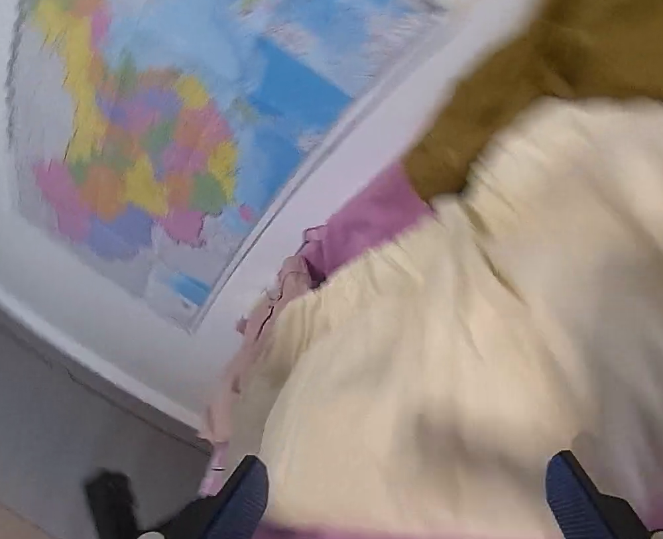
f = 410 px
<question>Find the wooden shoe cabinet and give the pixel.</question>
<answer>I don't see any wooden shoe cabinet in this image.</answer>
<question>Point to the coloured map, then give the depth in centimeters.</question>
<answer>(136, 126), 56.5 cm</answer>
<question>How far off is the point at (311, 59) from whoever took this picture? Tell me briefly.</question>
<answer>Looking through the camera, the point at (311, 59) is about 43.8 cm away.</answer>
